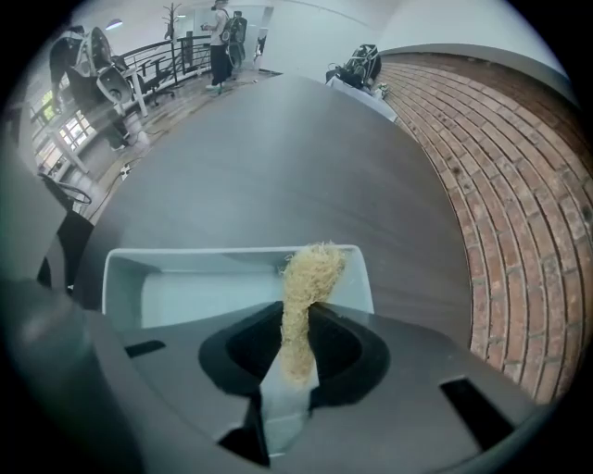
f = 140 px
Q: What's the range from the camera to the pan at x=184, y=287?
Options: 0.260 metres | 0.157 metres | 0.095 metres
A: 0.095 metres
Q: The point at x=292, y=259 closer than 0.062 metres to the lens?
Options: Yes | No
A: No
